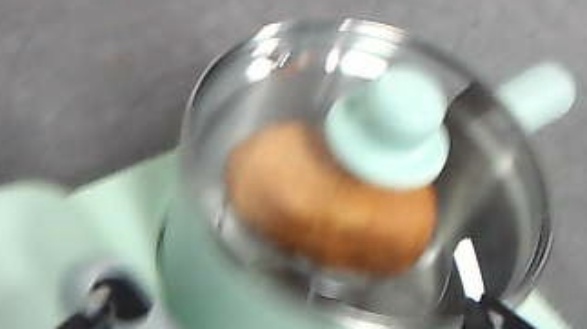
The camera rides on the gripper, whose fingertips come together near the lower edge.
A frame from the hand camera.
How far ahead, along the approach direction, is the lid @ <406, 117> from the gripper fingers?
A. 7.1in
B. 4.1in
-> A.
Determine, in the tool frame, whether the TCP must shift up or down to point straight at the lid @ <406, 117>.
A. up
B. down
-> B.
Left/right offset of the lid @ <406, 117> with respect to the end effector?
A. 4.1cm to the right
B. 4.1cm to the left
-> A.
